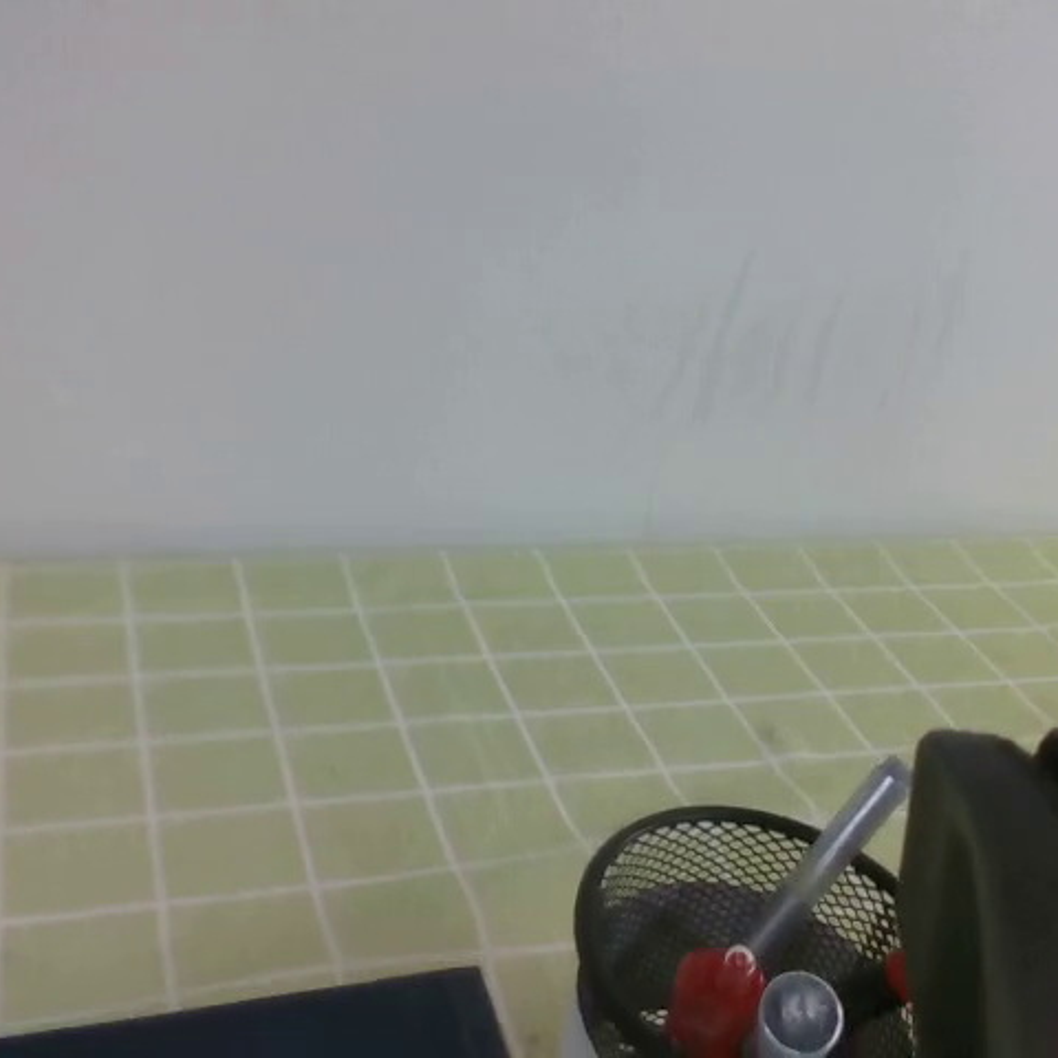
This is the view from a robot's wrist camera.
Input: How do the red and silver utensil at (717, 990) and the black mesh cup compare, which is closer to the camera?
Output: The red and silver utensil
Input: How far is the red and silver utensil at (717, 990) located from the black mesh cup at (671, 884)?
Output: 9.1cm
